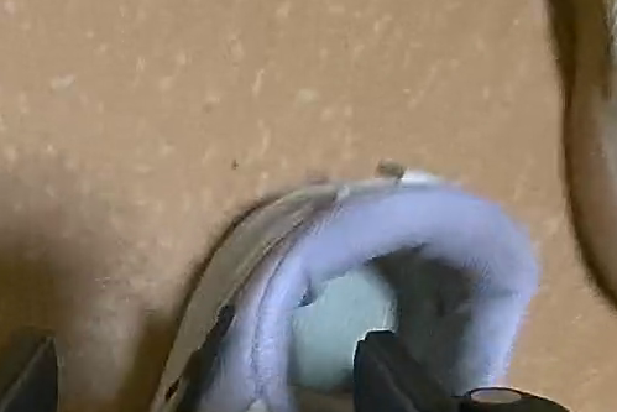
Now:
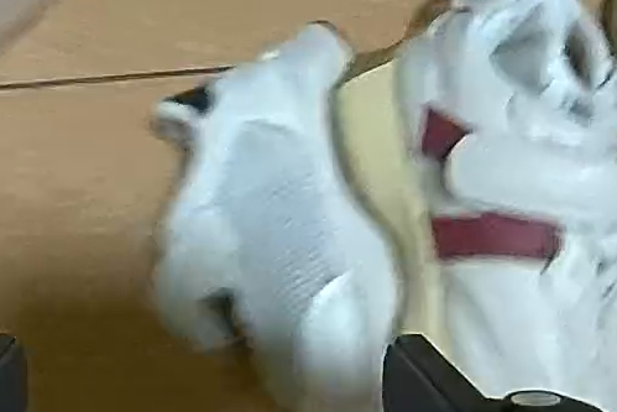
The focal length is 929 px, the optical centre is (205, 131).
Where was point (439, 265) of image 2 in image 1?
out of view
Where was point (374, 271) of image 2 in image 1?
out of view
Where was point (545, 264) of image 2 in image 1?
out of view
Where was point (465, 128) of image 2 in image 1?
out of view
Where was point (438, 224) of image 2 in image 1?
out of view
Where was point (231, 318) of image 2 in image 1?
out of view
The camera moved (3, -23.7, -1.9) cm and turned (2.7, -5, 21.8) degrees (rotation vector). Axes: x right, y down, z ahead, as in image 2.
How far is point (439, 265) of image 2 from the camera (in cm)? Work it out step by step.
In image 1: out of view, so can't triangulate
Depth by eye ≈ 24.6 cm
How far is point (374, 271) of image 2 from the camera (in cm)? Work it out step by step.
In image 1: out of view, so can't triangulate
Depth by eye ≈ 26.7 cm
